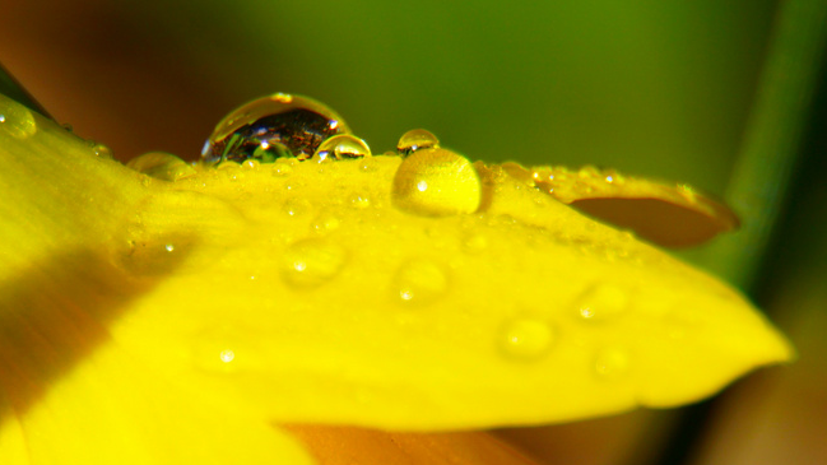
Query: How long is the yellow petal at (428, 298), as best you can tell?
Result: Approx. 2.2 centimeters.
